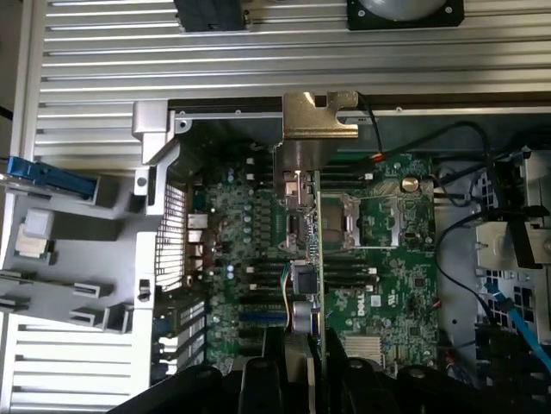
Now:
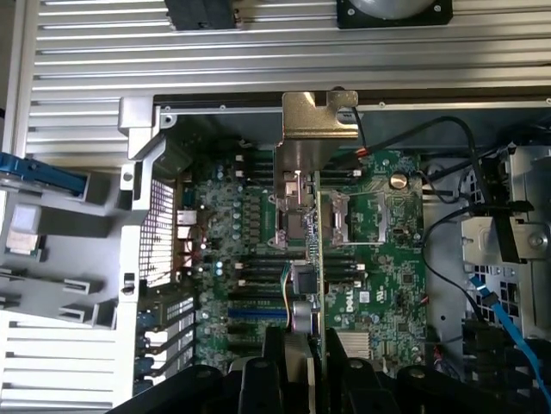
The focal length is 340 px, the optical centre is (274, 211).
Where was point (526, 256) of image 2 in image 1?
[541, 261]
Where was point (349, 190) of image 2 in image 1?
[360, 193]
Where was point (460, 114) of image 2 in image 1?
[474, 118]
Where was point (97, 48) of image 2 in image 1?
[105, 50]
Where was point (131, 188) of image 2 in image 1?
[145, 193]
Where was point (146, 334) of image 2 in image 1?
[160, 339]
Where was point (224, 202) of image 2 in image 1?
[234, 205]
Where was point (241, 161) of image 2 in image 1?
[252, 164]
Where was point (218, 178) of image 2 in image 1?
[228, 182]
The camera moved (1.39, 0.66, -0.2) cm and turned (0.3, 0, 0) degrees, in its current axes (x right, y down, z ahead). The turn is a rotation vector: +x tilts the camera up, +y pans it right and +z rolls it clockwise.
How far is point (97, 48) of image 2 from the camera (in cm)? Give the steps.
In image 1: (105, 50)
Lens distortion: small
Corrected for the turn = (105, 50) rotated by (-0.3, 0, 0) degrees = (105, 52)
Disparity in x = 105 - 97 = 8 px, too small to triangulate
Depth ≈ 50.1 cm
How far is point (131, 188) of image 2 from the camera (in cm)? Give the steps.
In image 1: (145, 193)
Lens distortion: small
Corrected for the turn = (145, 193) rotated by (-0.3, 0, 0) degrees = (145, 195)
Disparity in x = 145 - 131 = 14 px
Pixels from centre = 145 - 274 = -129 px
Depth = (focal length · move right - pixels from centre · move ahead) / disparity = (340 · 1.39 - (-129) · (-0.2)) / 14 = (472.6 - 25.8) / 14 = 446.8 / 14 = 31.9 cm
